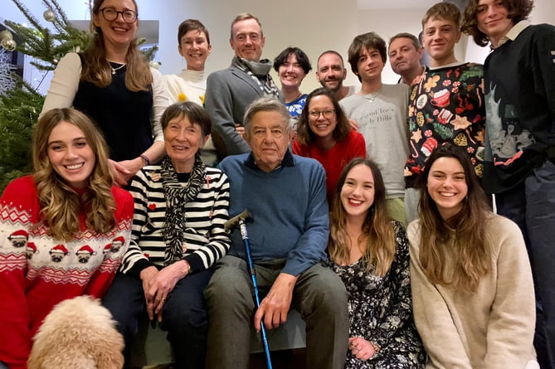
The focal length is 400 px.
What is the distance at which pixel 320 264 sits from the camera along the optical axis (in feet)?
6.42

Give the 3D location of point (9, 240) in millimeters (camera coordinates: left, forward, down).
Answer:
(1028, 1548, 216)

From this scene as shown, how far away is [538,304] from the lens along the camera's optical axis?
213cm

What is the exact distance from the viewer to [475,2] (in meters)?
2.20

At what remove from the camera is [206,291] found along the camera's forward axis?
1.77m

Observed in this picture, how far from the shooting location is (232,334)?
1.66 meters

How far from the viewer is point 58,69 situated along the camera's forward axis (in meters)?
2.07

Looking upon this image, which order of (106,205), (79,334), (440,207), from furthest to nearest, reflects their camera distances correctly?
(440,207)
(106,205)
(79,334)

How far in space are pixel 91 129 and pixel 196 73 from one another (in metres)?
1.43

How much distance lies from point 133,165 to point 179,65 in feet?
9.68

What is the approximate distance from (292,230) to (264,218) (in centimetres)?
16

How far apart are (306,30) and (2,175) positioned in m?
3.54

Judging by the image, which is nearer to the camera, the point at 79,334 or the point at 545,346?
the point at 79,334

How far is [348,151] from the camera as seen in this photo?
2.46 m

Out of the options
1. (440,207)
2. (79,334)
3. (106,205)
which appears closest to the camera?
(79,334)

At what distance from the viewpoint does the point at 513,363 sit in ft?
5.45

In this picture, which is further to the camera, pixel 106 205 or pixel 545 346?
pixel 545 346

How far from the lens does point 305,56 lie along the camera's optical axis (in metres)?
3.33

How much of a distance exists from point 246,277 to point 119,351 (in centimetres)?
73

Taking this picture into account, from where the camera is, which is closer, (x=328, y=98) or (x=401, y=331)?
(x=401, y=331)

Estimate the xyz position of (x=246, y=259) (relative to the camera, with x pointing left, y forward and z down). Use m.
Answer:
(0.15, 2.03, 0.38)

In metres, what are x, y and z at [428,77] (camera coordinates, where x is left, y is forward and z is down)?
(-0.93, 2.48, -0.66)

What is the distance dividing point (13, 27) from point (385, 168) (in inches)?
104
